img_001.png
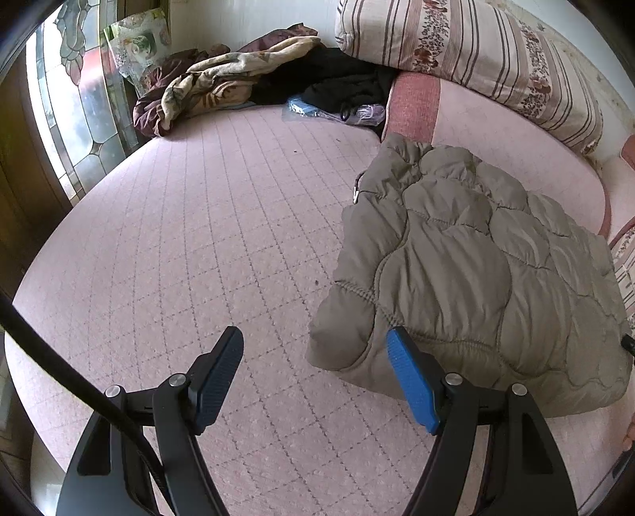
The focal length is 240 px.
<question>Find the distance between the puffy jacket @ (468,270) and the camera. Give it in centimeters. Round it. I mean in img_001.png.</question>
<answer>15 cm</answer>
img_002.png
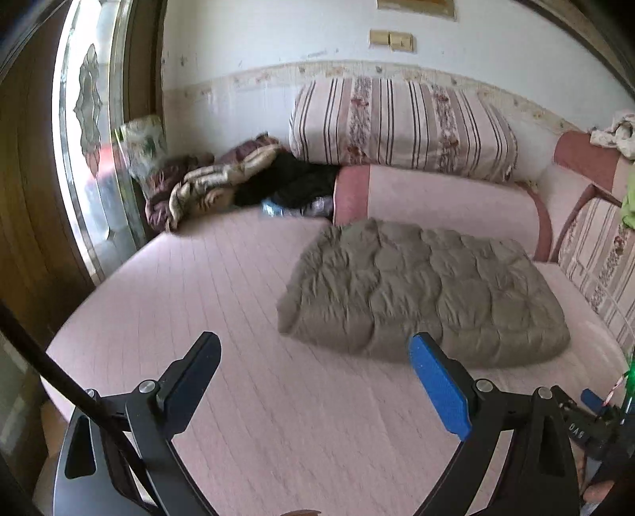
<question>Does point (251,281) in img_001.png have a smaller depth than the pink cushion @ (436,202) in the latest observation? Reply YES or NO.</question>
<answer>YES</answer>
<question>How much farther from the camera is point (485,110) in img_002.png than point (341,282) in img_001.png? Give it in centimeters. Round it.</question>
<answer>42 cm</answer>
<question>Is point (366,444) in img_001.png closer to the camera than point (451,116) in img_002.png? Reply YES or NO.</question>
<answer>YES</answer>
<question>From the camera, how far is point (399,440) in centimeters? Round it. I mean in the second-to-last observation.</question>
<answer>16 cm</answer>
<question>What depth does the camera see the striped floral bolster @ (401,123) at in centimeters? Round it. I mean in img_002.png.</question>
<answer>63 cm</answer>
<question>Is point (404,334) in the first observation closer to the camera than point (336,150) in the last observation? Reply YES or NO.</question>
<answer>YES</answer>
